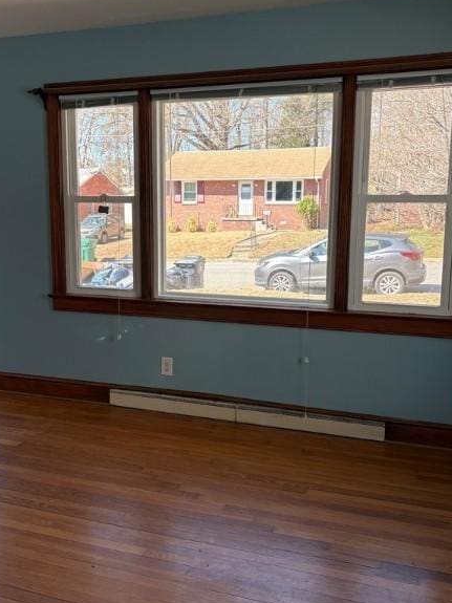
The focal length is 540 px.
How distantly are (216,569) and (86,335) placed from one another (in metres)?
2.09

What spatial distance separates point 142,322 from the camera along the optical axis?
361 centimetres

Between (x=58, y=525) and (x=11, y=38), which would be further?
(x=11, y=38)

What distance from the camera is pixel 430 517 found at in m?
2.42

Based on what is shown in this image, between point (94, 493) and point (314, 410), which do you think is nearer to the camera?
point (94, 493)

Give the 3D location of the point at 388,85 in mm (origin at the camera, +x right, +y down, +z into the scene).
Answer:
(880, -1172, 2950)

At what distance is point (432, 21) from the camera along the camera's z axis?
2838 mm

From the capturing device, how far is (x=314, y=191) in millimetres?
3202

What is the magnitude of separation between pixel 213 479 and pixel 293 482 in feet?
1.29

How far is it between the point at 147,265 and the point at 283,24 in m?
1.65

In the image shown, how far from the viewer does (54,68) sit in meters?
3.51

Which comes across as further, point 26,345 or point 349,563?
point 26,345

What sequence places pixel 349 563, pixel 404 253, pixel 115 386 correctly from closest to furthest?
pixel 349 563 → pixel 404 253 → pixel 115 386

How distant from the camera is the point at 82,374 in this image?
12.5 feet

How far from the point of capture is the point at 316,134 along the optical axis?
10.3ft

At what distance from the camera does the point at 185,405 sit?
3538 mm

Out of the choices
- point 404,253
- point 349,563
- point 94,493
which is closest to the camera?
point 349,563

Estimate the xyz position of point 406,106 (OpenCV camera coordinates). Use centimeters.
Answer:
(98, -107, 298)

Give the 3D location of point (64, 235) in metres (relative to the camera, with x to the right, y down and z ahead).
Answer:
(-1.12, -0.46, 3.71)

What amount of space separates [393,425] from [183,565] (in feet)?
5.31

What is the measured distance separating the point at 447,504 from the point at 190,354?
1.70 meters

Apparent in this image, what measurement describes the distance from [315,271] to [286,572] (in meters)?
1.74

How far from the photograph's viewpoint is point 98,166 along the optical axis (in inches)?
141
